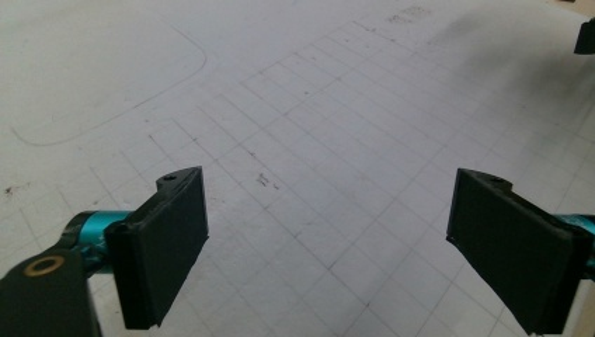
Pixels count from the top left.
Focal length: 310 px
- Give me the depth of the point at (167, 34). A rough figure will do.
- 0.27 m
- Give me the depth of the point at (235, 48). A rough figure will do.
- 0.26 m
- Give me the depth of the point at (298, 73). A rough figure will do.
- 0.25 m
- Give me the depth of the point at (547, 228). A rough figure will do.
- 0.06 m
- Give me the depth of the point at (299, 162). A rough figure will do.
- 0.20 m
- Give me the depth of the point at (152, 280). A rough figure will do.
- 0.07 m
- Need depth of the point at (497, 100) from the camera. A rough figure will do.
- 0.24 m
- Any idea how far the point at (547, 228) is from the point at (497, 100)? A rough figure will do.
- 0.21 m
